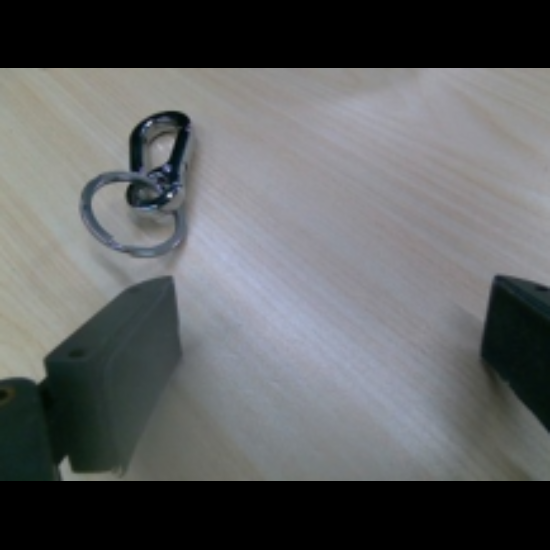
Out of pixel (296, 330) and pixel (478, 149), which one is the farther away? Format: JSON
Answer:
{"answer": "pixel (478, 149)"}
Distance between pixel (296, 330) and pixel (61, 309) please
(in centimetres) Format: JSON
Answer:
{"answer_cm": 6.9}
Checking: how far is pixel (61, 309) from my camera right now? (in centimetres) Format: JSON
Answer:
{"answer_cm": 11.3}
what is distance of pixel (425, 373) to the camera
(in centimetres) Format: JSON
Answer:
{"answer_cm": 9.7}
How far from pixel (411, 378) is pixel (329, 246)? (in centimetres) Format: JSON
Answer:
{"answer_cm": 4.6}
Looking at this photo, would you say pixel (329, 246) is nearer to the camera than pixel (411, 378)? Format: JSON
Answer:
{"answer": false}
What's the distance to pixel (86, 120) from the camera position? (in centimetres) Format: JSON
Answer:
{"answer_cm": 15.3}
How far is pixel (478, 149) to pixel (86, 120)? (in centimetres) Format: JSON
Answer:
{"answer_cm": 15.2}
